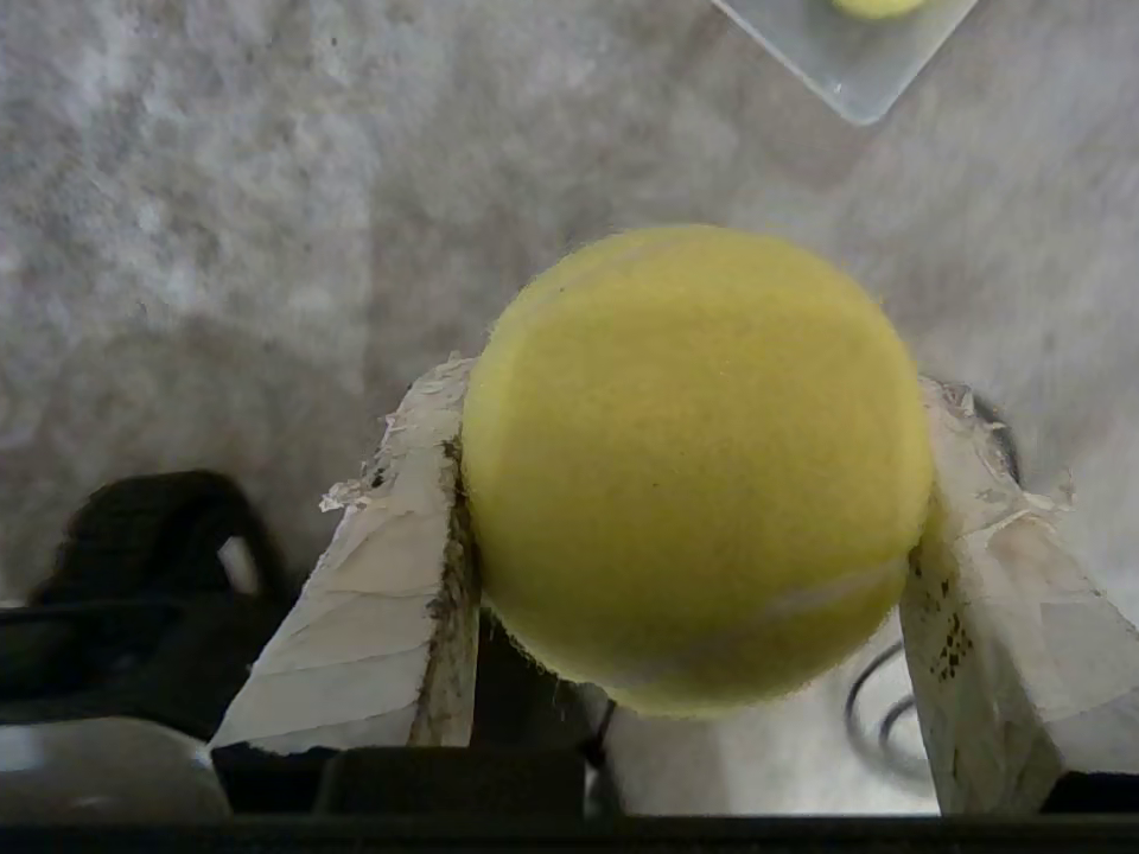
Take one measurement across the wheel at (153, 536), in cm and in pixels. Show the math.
True size ~ 12.8 cm
Endpoints: (65, 539), (266, 533)
Apparent size = sqrt((266 - 65)**2 + (539 - 533)**2) = 201 px
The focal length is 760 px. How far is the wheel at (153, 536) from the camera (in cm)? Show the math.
Distance = focal length * true size / apparent size = 760 * 12.8 / 201 = 48.4 cm
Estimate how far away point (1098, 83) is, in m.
0.416
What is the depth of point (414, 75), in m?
0.424
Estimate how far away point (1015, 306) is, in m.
0.469
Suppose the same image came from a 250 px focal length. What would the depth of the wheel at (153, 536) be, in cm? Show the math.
Distance = focal length * true size / apparent size = 250 * 12.8 / 201 = 15.9 cm
